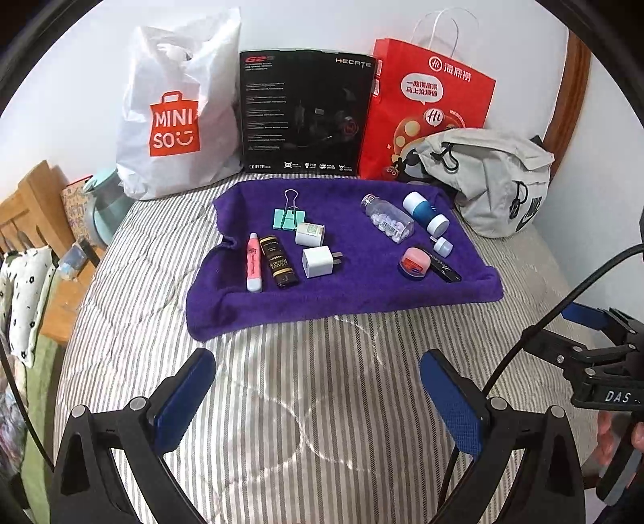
### Give an estimate of the distance between the small white cap at [441, 247] and the small white roll at [310, 235].
A. 18.2 centimeters B. 8.8 centimeters
A

### From the camera's point of view, is the black stick at [442, 269] more than 20 centimeters away?
A. Yes B. No
A

### How far is the purple towel at [354, 294] from the red paper bag at [426, 108]?
A. 22.9 centimeters B. 33.6 centimeters C. 15.7 centimeters D. 49.2 centimeters
B

